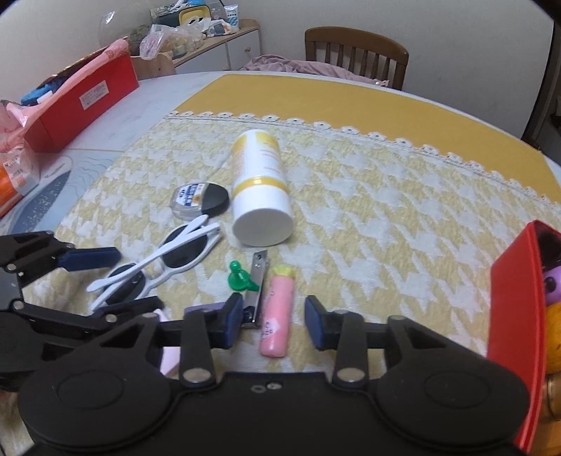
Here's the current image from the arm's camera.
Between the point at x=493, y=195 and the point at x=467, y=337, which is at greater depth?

That's the point at x=493, y=195.

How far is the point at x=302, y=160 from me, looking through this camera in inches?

About 10.3 in from the camera.

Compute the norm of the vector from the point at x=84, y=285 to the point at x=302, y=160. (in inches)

I get 9.7 in.

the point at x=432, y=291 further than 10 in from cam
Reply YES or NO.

NO

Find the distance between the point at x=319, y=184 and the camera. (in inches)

It's roughly 9.4 in from the lens.

